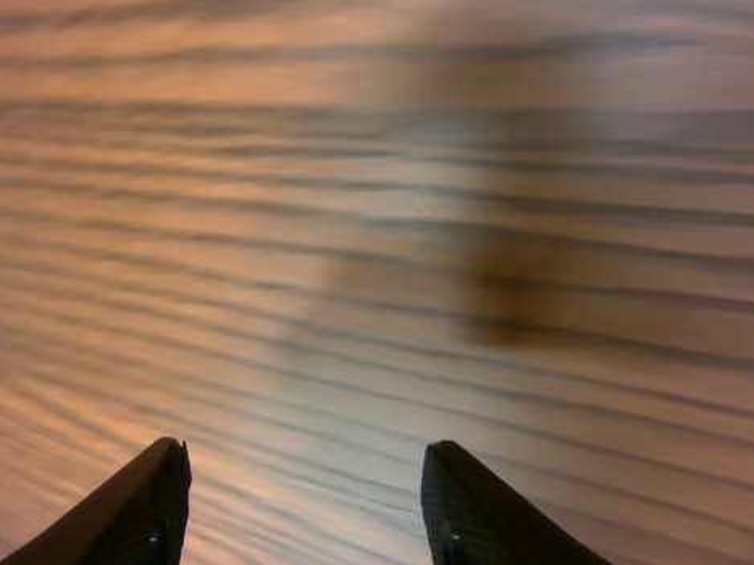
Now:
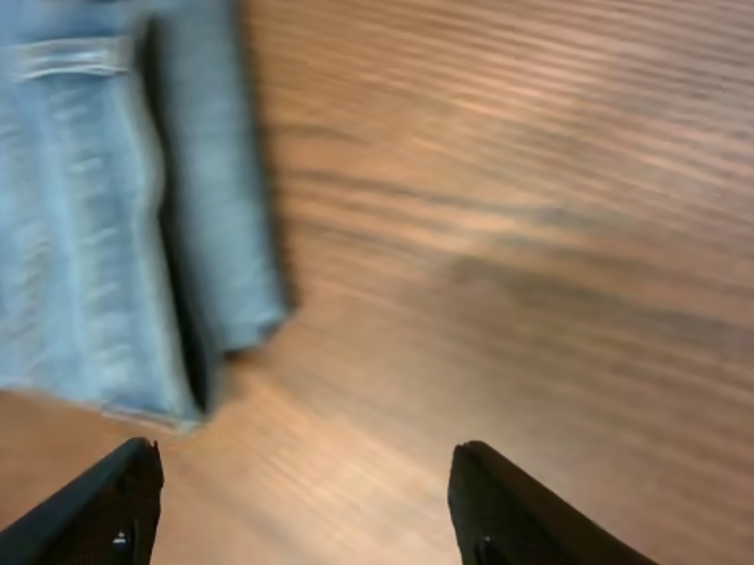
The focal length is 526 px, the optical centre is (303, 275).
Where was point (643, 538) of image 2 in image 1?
hidden
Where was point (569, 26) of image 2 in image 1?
out of view
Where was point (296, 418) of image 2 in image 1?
[3, 402]
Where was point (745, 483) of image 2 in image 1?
[565, 360]
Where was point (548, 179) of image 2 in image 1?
out of view
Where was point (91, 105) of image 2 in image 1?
out of view
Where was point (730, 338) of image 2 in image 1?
[506, 135]
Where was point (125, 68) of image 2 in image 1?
out of view
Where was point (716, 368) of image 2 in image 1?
[496, 191]
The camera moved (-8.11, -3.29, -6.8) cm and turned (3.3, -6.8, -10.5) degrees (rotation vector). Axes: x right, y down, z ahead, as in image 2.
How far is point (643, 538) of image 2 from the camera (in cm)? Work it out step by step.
In image 1: hidden, so can't triangulate
Estimated depth ≈ 18.5 cm
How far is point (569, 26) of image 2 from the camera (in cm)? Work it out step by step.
In image 1: out of view, so can't triangulate
Estimated depth ≈ 17.5 cm
